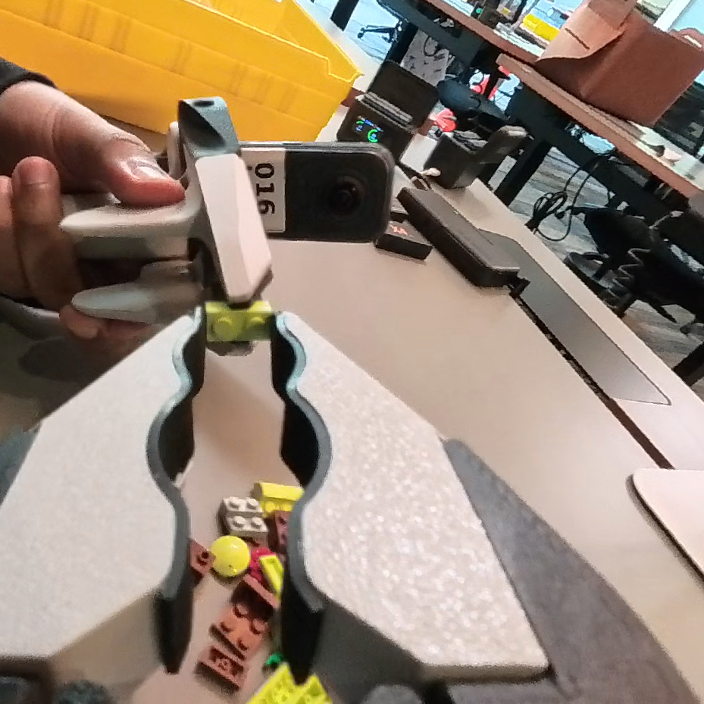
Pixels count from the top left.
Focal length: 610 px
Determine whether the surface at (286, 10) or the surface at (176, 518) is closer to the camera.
The surface at (176, 518)
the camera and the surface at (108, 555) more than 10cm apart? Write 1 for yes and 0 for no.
0
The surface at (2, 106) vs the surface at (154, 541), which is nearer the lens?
The surface at (154, 541)
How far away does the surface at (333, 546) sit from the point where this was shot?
7.6cm
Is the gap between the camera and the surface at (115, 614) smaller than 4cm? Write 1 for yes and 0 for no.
0
